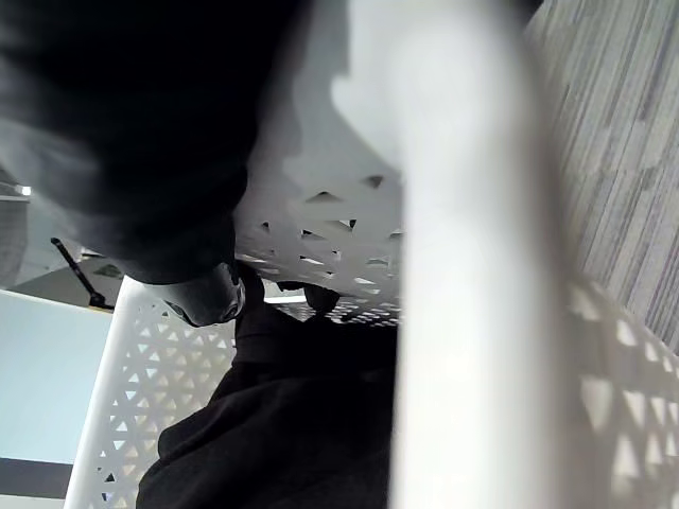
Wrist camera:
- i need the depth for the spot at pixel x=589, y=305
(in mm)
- 70 millimetres
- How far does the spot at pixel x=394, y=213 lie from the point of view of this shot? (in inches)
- 2.6 inches
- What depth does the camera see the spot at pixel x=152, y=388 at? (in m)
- 0.220 metres
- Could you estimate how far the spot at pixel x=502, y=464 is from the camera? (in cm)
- 5.1 centimetres
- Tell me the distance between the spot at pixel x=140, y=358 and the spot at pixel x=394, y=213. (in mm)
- 218 millimetres
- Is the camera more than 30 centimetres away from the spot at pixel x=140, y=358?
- no
